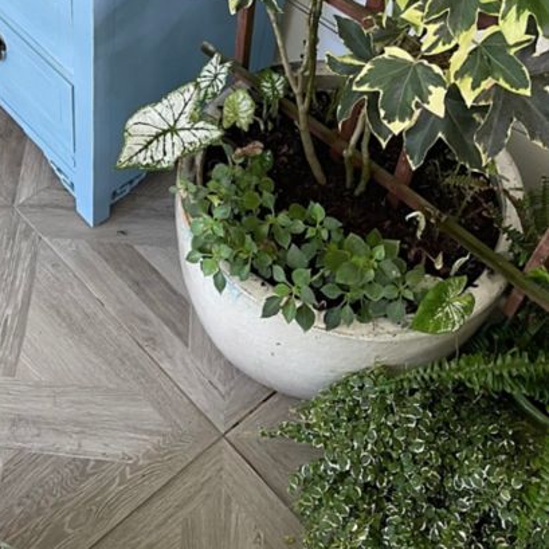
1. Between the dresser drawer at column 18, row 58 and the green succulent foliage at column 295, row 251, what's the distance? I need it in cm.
Just about 57.5 cm.
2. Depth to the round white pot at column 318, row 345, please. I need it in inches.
Looks like 71.2 in.
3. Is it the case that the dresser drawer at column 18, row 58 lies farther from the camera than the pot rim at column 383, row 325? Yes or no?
yes
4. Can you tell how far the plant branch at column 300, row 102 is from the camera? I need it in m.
Approximately 1.803 m.
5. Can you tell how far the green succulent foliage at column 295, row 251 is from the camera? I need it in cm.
176.2 cm, roughly.
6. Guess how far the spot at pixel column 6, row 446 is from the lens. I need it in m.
It's about 1.986 m away.
